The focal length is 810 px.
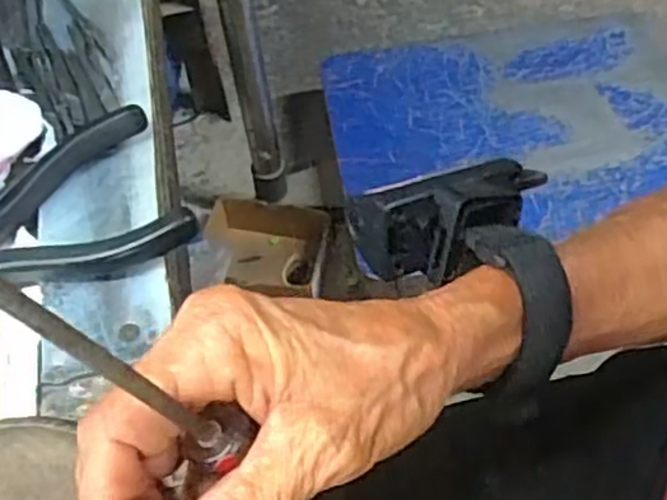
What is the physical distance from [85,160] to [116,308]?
0.08 metres

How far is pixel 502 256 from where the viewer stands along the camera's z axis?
0.27m

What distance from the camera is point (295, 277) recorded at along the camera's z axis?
43.28 inches

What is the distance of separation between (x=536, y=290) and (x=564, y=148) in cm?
82.5

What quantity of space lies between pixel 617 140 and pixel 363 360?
2.972ft

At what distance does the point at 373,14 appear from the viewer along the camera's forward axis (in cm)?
143.3

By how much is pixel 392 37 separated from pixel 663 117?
1.682 ft

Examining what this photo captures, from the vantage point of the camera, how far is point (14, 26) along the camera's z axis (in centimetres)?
43.5

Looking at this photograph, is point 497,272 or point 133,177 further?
point 133,177

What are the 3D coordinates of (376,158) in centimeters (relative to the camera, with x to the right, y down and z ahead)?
(5.7, -12.1, 106.0)

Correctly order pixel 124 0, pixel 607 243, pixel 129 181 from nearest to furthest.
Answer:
pixel 607 243, pixel 129 181, pixel 124 0

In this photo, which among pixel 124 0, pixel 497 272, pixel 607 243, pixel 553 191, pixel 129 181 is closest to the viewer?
pixel 497 272

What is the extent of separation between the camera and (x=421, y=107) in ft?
3.65

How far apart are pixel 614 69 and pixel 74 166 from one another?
0.93m

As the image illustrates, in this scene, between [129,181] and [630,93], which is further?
[630,93]

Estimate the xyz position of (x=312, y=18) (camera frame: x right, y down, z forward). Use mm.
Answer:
(-37, -413, 1422)

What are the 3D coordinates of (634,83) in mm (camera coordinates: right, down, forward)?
(415, -230, 1089)

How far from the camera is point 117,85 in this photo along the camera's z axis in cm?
39.9

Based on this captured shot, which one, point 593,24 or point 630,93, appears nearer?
point 630,93

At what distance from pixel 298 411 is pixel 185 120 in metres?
1.09

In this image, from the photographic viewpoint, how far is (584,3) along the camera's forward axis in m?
1.39

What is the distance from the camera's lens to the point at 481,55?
45.66 inches

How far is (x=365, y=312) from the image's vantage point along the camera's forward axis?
0.780 feet
